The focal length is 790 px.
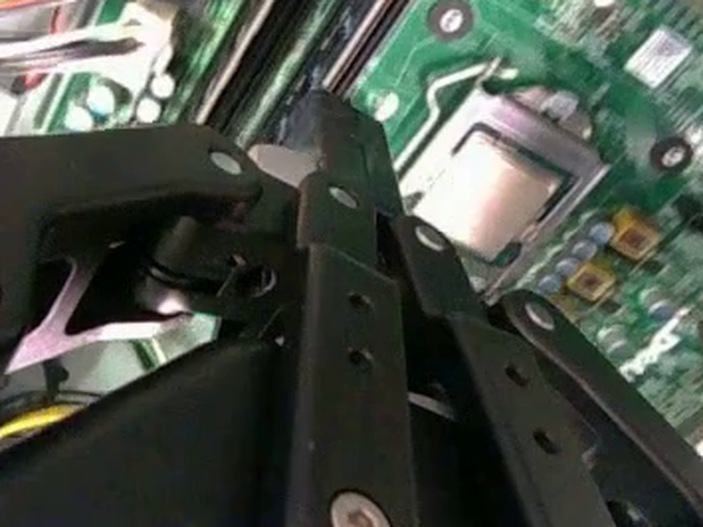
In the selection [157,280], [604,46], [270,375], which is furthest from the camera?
[604,46]

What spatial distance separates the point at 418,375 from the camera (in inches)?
4.28

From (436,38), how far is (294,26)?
0.123ft

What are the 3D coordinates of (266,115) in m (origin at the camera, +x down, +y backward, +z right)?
(-0.041, -0.214, -0.024)

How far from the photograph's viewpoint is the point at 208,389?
3.20 inches

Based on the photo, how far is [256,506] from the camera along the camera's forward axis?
72 millimetres

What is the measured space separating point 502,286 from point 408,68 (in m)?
0.077

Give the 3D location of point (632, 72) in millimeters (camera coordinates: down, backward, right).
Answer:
(-51, -210, 74)

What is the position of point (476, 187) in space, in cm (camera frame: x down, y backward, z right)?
(-2.2, -22.5, 3.5)

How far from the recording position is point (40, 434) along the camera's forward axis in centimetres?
6.9

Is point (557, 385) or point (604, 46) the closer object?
point (557, 385)

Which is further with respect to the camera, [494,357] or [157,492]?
[494,357]

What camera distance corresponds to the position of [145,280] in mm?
111

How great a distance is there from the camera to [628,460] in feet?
0.357

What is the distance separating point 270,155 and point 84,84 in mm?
94

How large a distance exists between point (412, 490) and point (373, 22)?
149mm

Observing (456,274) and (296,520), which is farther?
(456,274)

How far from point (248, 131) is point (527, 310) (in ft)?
0.374

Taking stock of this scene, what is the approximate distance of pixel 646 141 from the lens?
0.730ft

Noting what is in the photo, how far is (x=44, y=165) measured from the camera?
93 millimetres

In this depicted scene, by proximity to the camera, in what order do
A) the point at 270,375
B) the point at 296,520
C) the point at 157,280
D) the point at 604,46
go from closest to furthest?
the point at 296,520, the point at 270,375, the point at 157,280, the point at 604,46

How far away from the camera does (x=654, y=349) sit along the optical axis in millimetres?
268

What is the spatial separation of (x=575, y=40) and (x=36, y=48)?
134 millimetres
